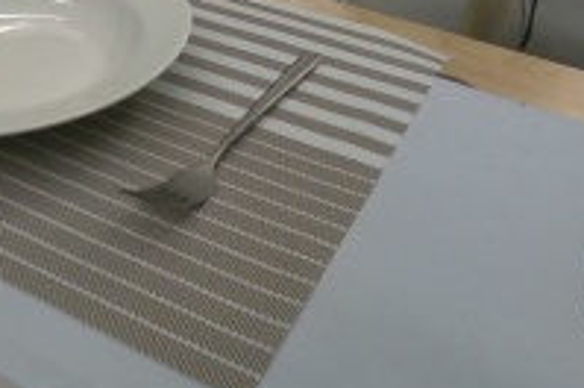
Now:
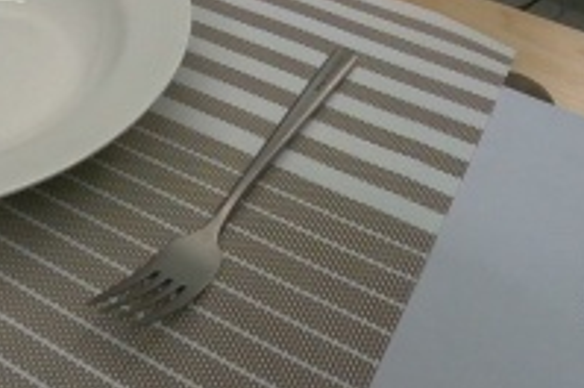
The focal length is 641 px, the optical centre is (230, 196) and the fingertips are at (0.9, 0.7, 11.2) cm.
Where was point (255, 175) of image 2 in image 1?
[240, 132]
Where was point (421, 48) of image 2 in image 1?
[371, 52]
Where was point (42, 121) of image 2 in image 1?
[75, 93]
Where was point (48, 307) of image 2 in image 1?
[80, 212]
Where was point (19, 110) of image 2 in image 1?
[56, 86]
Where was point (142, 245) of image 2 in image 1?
[151, 174]
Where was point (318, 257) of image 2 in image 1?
[290, 183]
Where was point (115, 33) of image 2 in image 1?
[133, 34]
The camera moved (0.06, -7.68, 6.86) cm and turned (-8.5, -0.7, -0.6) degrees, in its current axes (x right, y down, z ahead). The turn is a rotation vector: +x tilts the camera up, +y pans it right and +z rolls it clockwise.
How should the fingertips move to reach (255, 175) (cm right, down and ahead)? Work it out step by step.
Same point in image 1: (240, 132)
Lens distortion: small
Corrected for the turn = (240, 132) rotated by (8.5, 0.7, 0.6) degrees = (249, 34)
Shift in y = 34 − 175 = -141 px
Pixels from centre = 34 − 196 = -162 px
Depth = (focal length × move down − pixels from centre × move ahead) / shift = (641 × (-7.68) − (-162) × 6.86) / (-141) = (-4922.88 − (-1111.32)) / (-141) = -3811.56 / (-141) = 27.0 cm
Right of the camera = (x − centre x) × depth / focal length = (255 − 230) × 27.0 / 641 = 1.1 cm
Down from the camera = (y − centre y) × depth / focal length = (175 − 196) × 27.0 / 641 = -0.9 cm
From the fingertips = (right, down, depth) − fingertips = (1.1, -0.9, 27.0) − (0.9, 0.7, 11.2) = (0.2, -1.6, 15.8) cm
If I closed now, would that point be between the fingertips? no
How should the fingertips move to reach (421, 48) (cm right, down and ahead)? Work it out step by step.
Same point in image 1: (371, 52)
Lens distortion: small
Corrected for the turn = (371, 52) rotated by (8.5, 0.7, 0.6) degrees = (388, -51)
Shift in y = -51 − 48 = -99 px
Pixels from centre = -51 − 196 = -247 px
Depth = (focal length × move down − pixels from centre × move ahead) / shift = (641 × (-7.68) − (-247) × 6.86) / (-99) = (-4922.88 − (-1694.42)) / (-99) = -3228.46 / (-99) = 32.6 cm
Right of the camera = (x − centre x) × depth / focal length = (421 − 230) × 32.6 / 641 = 9.7 cm
Down from the camera = (y − centre y) × depth / focal length = (48 − 196) × 32.6 / 641 = -7.5 cm
From the fingertips = (right, down, depth) − fingertips = (9.7, -7.5, 32.6) − (0.9, 0.7, 11.2) = (8.8, -8.2, 21.4) cm
If I closed now, would that point be between the fingertips? no
